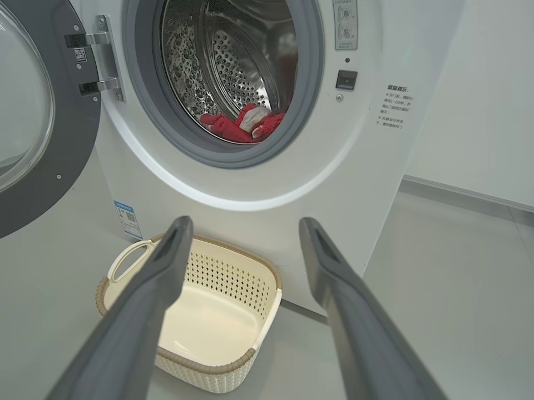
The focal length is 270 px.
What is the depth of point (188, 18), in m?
0.62
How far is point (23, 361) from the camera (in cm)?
46.3
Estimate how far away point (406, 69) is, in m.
0.26
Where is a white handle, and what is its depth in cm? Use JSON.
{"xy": [144, 243], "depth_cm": 50.7}
